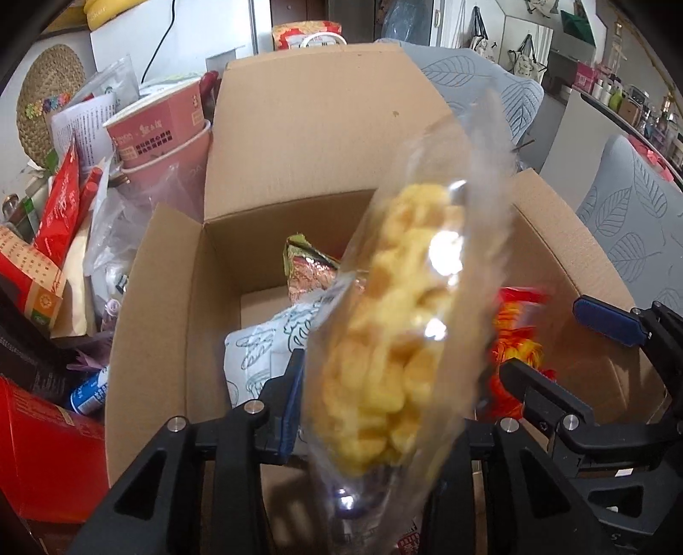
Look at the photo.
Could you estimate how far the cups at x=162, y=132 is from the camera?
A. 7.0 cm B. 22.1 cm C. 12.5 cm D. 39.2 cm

C. 12.5 cm

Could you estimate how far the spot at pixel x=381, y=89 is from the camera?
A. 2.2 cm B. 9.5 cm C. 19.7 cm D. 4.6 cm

C. 19.7 cm

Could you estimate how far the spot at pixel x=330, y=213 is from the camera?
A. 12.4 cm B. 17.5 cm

B. 17.5 cm

